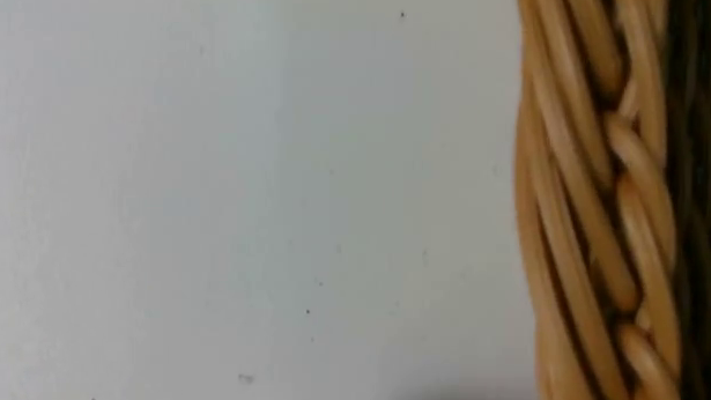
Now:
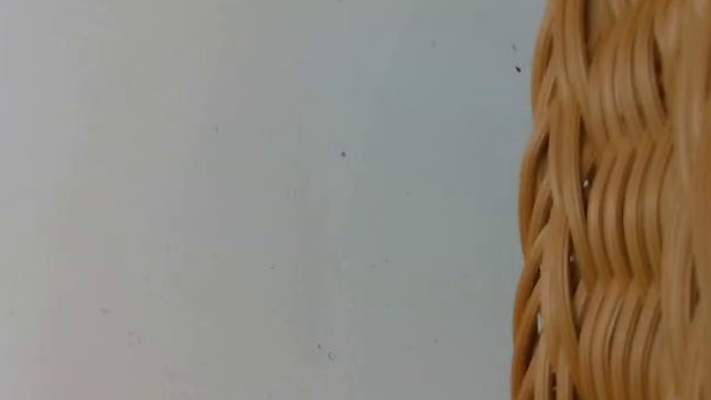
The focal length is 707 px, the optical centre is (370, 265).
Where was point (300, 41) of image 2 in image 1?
out of view
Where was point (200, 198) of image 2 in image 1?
[379, 150]
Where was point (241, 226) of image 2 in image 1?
[456, 192]
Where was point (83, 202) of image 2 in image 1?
[182, 183]
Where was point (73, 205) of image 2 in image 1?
[165, 189]
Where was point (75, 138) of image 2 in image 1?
[156, 69]
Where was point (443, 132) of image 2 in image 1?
out of view
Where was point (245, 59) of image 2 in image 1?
out of view
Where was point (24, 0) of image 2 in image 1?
out of view
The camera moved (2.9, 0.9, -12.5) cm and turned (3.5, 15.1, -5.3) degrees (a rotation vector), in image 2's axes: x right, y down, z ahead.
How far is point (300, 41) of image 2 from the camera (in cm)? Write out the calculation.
Same point in image 1: out of view, so can't triangulate
Depth by eye ≈ 28.6 cm
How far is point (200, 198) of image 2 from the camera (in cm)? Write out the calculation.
Same point in image 1: (379, 150)
Lens distortion: small
Corrected for the turn = (379, 150) rotated by (-3.5, -15.1, 5.3) degrees = (199, 184)
Shift in y = 184 − 198 = -14 px
Pixels from centre = 184 − 265 = -81 px
Depth = (focal length × move down − pixels from centre × move ahead) ÷ shift = (707 × 0.9 − (-81) × (-12.5)) ÷ (-14) = (636.3 − 1012.5) ÷ (-14) = -376.2 ÷ (-14) = 26.9 cm
